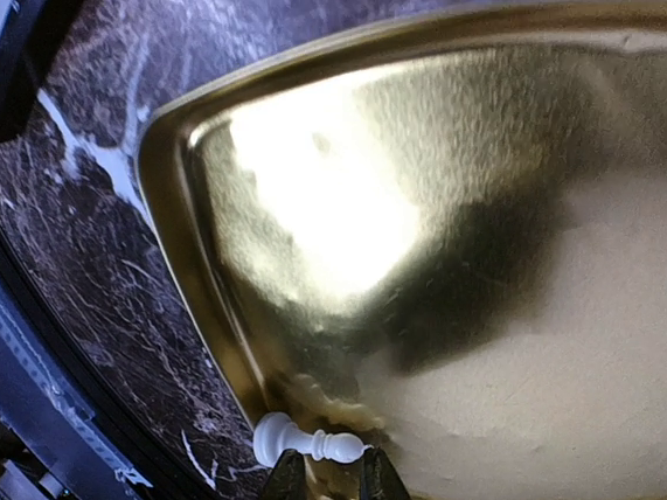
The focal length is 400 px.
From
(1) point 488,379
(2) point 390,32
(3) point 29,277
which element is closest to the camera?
(2) point 390,32

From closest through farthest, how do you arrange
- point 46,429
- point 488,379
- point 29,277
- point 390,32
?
point 390,32 → point 488,379 → point 29,277 → point 46,429

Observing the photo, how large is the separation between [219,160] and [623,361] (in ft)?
0.365

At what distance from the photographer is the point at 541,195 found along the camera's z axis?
0.071 meters

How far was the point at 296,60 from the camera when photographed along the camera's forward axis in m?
0.073

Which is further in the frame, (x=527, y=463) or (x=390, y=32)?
(x=527, y=463)

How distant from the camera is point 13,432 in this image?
0.456 m

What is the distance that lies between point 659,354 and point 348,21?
104 millimetres

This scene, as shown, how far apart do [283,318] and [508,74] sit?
0.082 meters

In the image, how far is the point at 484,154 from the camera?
72mm

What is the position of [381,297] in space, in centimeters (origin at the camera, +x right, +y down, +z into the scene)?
(1.1, 1.1, 9.4)

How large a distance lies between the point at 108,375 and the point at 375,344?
15.5 cm

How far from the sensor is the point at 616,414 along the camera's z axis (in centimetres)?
8.4

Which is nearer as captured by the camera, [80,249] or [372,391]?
[372,391]

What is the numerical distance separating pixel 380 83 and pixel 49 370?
256 mm

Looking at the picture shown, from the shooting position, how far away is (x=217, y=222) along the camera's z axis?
103mm

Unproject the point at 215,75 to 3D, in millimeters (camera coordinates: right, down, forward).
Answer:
(-28, -41, 86)

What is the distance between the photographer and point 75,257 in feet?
0.463

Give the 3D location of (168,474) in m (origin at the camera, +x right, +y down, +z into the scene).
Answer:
(-0.107, 0.145, 0.216)

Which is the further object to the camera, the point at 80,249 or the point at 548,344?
the point at 80,249

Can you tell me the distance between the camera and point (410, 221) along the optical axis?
0.274ft

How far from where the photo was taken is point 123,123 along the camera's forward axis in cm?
10.2

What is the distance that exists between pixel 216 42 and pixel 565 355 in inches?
4.35
